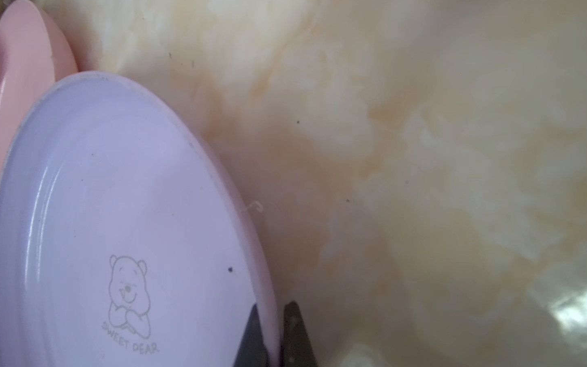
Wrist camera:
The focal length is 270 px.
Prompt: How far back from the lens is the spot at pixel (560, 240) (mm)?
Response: roughly 82 mm

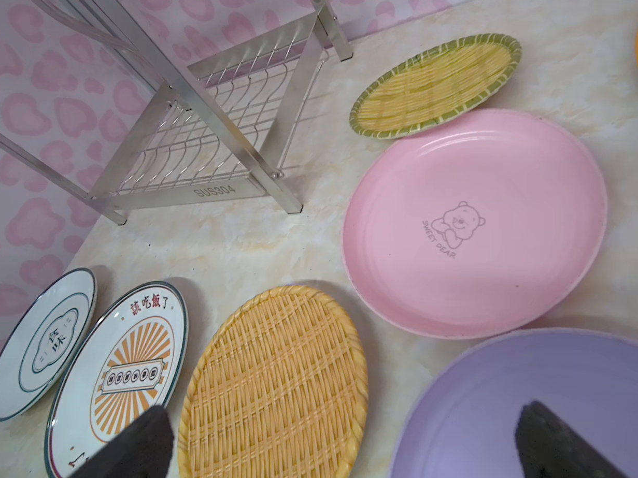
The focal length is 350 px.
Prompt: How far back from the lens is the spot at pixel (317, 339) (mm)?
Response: roughly 297 mm

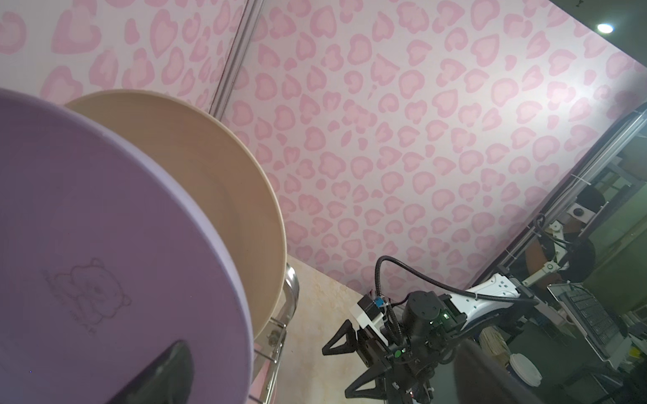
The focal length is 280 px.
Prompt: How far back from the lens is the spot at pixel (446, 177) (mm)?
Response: roughly 889 mm

